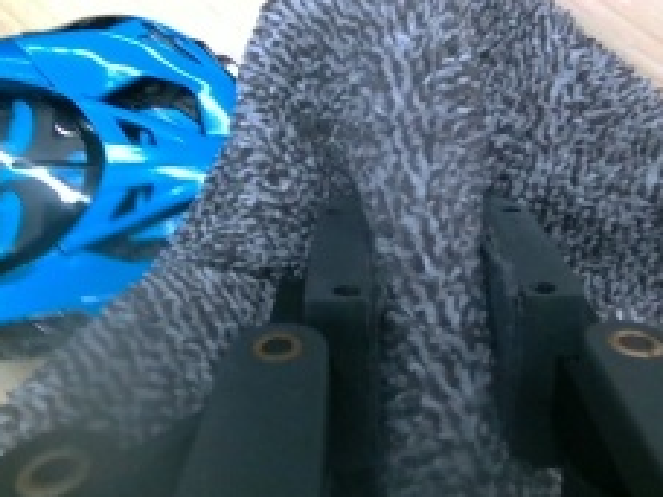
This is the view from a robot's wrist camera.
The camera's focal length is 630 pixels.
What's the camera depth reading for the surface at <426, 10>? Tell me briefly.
About 3.4in.
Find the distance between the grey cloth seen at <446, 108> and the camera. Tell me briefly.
Somewhere near 3.2in.
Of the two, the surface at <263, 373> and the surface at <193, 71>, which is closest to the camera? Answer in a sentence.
The nearer one is the surface at <263, 373>.
